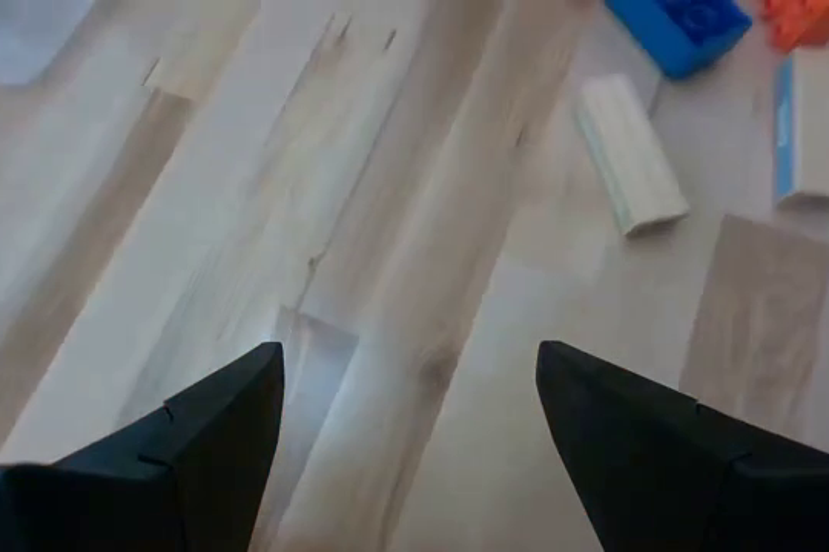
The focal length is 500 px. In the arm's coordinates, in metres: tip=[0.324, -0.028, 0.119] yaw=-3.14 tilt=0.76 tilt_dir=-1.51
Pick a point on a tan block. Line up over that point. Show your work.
Tan block: at (631, 152)
Where the gripper would land: (404, 427)
Gap right in the image ≈ 0.104 m
Gap up in the image ≈ 0.115 m
Image right, in the arm's axes = (cos(yaw), sin(yaw)) = (cos(-3.14), sin(-3.14)) = (-1.000, -0.002)
Image up, in the arm's axes = (-sin(yaw), cos(yaw)) = (0.002, -1.000)
Move = gap right × image right + gap up × image up = 0.104 × (-1.000, -0.002) + 0.115 × (0.002, -1.000) = (-0.104, -0.115) m
Goal = tip + move = (0.324, -0.028) + (-0.104, -0.115) = (0.220, -0.143) m
Length of the move = √((-0.104)² + (-0.115)²) = 0.155 m
Lined up to begin with (within 0.02 m)? 0.155 ≥ 0.02, so no
